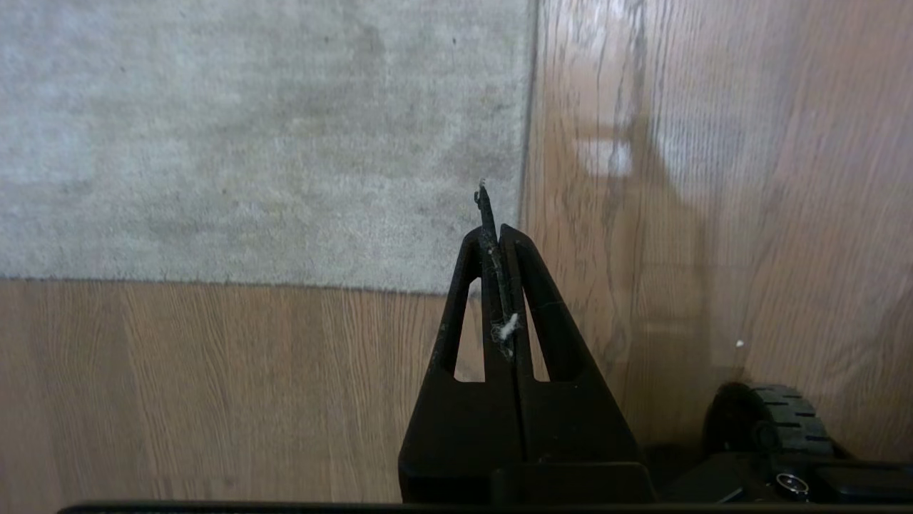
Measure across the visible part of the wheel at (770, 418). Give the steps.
Real span: about 11.9 cm
Edge pixels: (706, 417), (820, 420)
Span in the image = sqrt((820 - 706)^2 + (420 - 417)^2) = 114 px
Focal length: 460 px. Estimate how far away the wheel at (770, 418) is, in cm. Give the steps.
Distance from the camera = focal length * real span / span in the image = 460 * 11.9 / 114 = 48.0 cm
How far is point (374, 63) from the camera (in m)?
0.491
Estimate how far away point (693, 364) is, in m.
0.574
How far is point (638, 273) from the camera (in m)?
0.548
